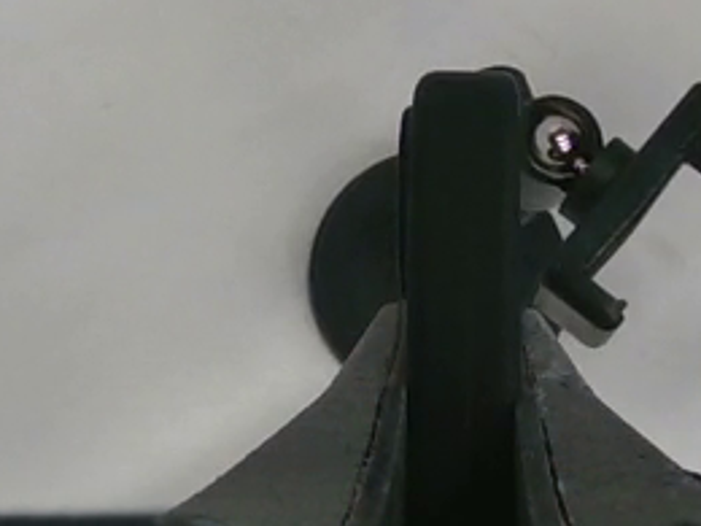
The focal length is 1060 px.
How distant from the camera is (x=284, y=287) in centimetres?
45.0

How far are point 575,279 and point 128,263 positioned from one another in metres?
0.231

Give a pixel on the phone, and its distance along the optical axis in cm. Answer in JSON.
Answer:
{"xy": [467, 219], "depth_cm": 11.4}

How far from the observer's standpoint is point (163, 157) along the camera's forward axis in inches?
18.07

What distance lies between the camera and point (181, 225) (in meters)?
0.452

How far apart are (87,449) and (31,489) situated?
2.5cm

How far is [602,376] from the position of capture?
1.488ft

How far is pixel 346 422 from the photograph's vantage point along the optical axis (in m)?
0.102

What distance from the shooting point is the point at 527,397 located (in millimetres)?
107

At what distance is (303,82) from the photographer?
1.554 ft

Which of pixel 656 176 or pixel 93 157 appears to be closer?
pixel 656 176

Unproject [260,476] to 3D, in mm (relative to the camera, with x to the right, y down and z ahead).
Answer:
(-7, 18, 90)

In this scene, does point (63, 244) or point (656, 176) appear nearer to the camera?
point (656, 176)

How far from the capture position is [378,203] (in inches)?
17.81

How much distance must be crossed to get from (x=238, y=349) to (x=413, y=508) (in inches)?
13.25

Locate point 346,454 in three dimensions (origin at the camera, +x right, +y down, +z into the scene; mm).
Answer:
(0, 17, 93)

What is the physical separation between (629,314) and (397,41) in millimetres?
162

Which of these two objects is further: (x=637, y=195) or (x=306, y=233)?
(x=306, y=233)
